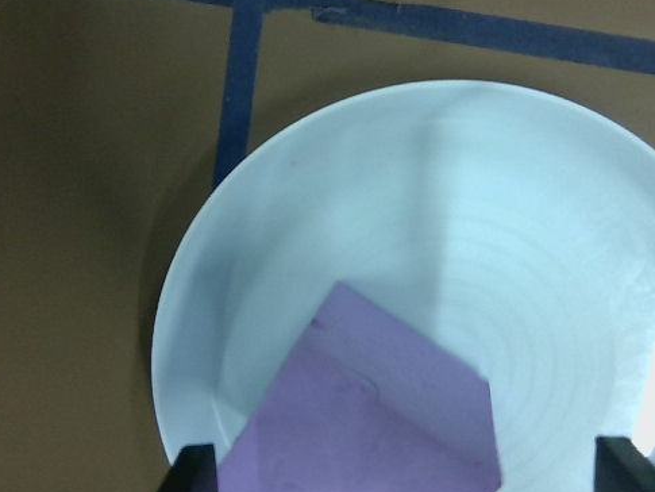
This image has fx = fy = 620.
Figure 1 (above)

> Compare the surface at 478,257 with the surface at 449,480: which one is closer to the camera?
The surface at 449,480.
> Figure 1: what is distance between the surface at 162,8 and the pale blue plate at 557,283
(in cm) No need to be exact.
About 16 cm.
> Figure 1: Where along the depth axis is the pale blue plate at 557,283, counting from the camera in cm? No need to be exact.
About 21 cm.
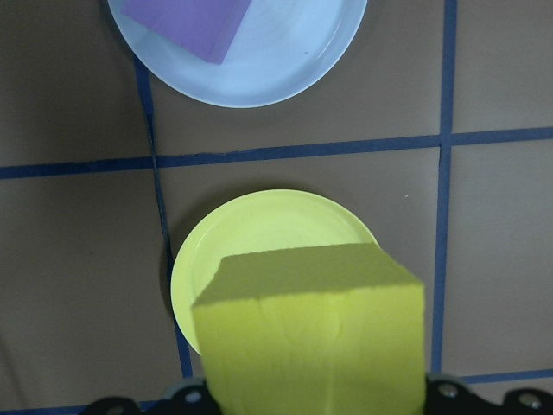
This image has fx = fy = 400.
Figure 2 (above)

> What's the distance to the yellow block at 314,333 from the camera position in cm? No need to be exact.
About 11 cm.
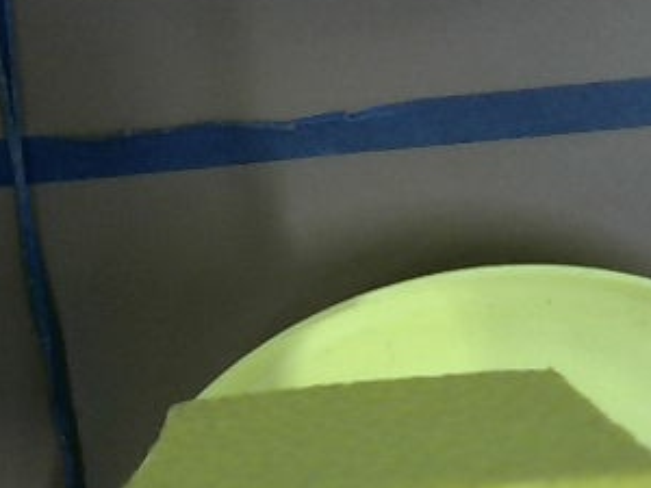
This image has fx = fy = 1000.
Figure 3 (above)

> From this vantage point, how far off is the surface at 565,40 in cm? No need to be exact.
About 22 cm.
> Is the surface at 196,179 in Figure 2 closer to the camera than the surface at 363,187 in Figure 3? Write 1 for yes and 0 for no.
0
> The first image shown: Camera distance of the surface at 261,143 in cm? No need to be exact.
About 21 cm.
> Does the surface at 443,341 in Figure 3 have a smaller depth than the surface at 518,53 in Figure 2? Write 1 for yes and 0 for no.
1
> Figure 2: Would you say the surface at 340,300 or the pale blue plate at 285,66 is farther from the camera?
The pale blue plate at 285,66.
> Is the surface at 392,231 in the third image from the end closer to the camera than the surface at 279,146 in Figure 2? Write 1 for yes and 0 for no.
1
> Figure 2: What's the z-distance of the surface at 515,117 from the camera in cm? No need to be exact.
About 34 cm.
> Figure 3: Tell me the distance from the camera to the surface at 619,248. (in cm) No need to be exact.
About 23 cm.
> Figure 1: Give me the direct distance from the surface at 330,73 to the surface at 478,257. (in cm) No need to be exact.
About 8 cm.
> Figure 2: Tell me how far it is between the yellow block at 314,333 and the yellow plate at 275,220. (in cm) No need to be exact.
About 24 cm.
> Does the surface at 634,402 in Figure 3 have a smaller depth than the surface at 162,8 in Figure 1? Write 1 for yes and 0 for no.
0
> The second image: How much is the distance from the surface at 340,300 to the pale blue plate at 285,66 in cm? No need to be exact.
About 25 cm.
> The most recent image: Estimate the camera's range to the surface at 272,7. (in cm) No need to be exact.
About 22 cm.
